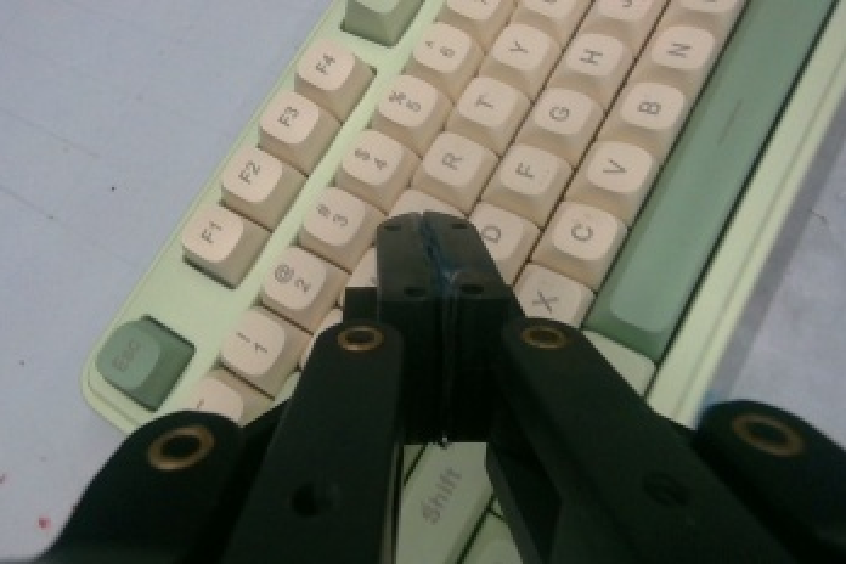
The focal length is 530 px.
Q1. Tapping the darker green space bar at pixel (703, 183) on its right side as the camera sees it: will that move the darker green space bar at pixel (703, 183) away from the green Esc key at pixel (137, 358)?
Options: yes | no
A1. no

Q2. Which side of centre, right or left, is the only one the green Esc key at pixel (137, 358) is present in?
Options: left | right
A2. left

